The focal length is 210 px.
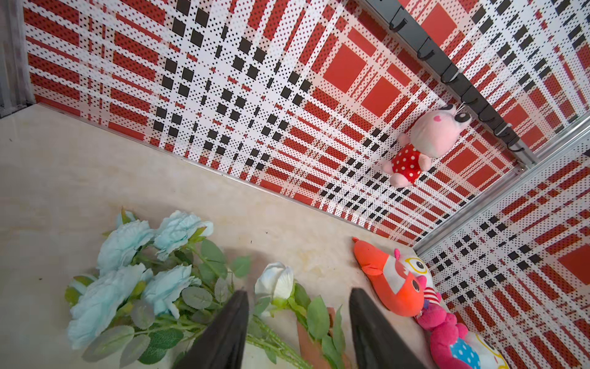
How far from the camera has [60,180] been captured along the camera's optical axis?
1.050 feet

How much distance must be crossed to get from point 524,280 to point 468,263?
5.47 inches

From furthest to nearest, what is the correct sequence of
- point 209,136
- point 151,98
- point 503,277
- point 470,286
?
point 470,286, point 503,277, point 209,136, point 151,98

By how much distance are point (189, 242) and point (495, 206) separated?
36.84 inches

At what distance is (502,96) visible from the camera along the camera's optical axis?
1.716 ft

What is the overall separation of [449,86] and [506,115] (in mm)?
253

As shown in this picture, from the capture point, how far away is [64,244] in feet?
0.886

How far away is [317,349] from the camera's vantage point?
12.26 inches

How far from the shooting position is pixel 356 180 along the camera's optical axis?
0.656m

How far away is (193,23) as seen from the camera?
371 millimetres

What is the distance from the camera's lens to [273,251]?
446 mm

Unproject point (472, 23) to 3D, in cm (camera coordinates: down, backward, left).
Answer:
(-29.9, -41.6, -34.9)

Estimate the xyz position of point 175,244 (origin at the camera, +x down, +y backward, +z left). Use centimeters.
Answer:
(6.5, -23.2, 13.8)

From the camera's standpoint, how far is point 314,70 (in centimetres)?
44.3

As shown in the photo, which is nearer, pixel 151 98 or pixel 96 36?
pixel 96 36

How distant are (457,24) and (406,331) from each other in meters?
0.635

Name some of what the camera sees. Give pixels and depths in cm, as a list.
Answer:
- bouquet (134, 280): 18.8 cm

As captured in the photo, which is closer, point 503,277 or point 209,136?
point 209,136
